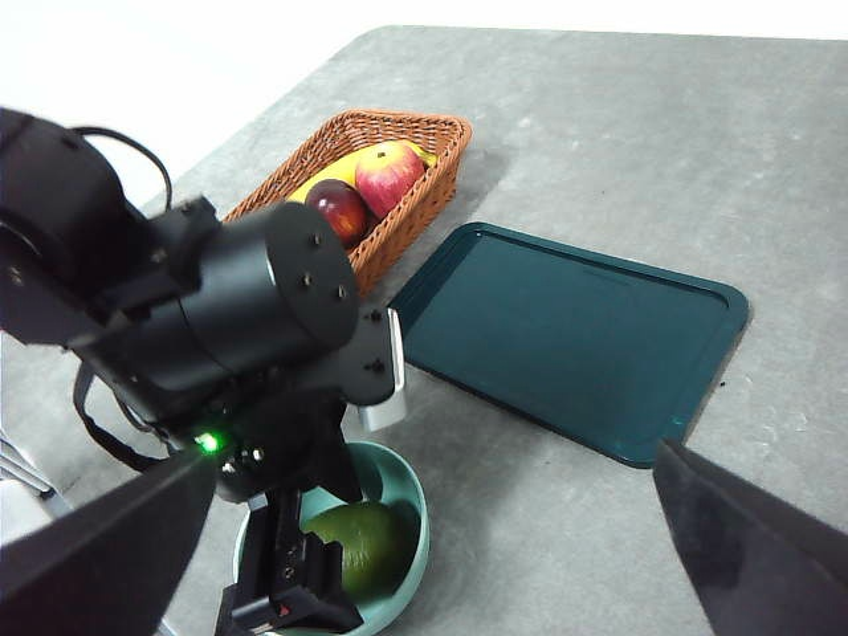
forward gap from the jaw tips along the gripper's pointing direction to the dark green tray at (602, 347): 0.30 metres.
estimated depth of the bowl at (390, 482): 0.39 metres.
shift to point the fingers at the bowl at (390, 482): Left 0.03 metres, down 0.17 metres.
sideways alignment to the dark green tray: Right 0.13 metres.
